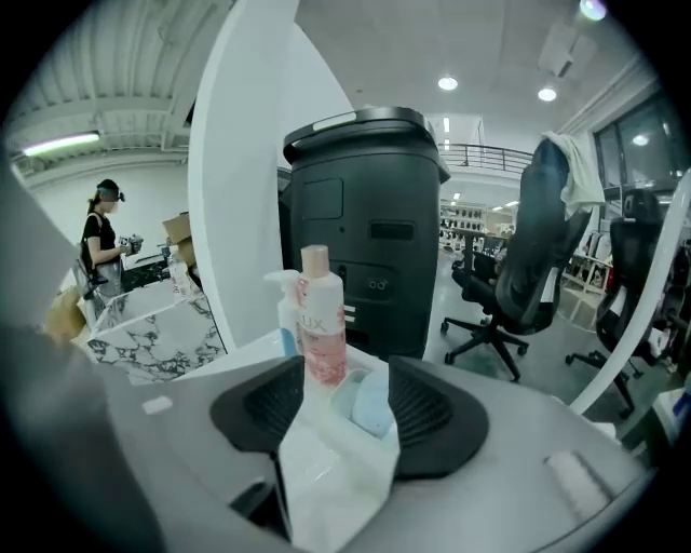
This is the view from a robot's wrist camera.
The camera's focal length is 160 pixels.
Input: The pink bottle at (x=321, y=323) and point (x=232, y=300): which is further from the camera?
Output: point (x=232, y=300)
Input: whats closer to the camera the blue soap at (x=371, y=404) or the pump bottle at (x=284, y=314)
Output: blue soap
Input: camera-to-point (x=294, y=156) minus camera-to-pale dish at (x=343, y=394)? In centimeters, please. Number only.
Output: 27.7
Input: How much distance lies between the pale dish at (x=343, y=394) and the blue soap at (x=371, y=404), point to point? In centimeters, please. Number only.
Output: 4.3
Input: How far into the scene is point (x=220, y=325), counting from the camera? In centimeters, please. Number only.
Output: 46.1
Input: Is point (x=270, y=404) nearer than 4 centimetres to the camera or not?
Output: No.
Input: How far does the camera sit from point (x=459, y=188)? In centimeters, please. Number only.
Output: 413.5
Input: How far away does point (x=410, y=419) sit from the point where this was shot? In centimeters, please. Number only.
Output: 7.5
